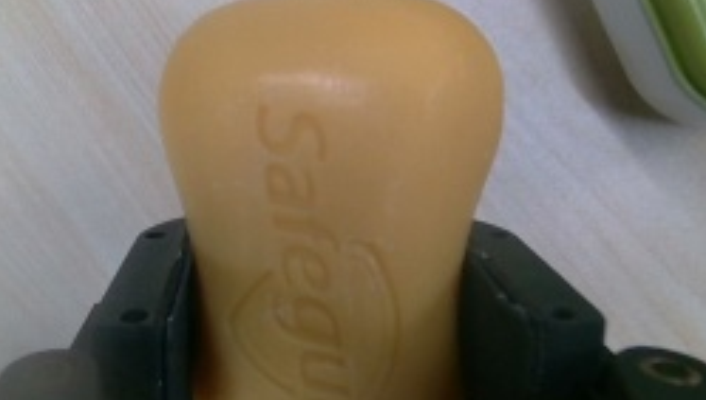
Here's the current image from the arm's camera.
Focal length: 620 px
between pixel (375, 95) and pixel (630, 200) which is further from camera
Pixel (630, 200) is deeper.
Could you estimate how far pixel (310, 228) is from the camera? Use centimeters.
Pixel (310, 228) sits about 6.7 cm away.
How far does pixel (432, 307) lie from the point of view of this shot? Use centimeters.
Around 7.3 cm.
